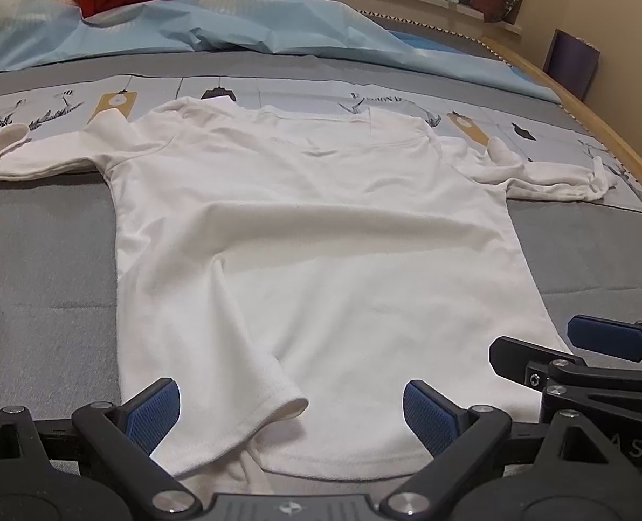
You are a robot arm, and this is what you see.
How far does the small white long-sleeved shirt at pixel (314, 251) lie from the point of view of this shot in millimeters? Roughly is fine. (Use N/A if it's out of view.) 389mm, roughly.
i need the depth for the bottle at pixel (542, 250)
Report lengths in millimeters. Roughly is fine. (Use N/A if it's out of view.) N/A
Tell me the distance from the viewpoint to the spot at pixel (27, 216). Report lengths in millimeters. Roughly is fine. 387mm from the camera.
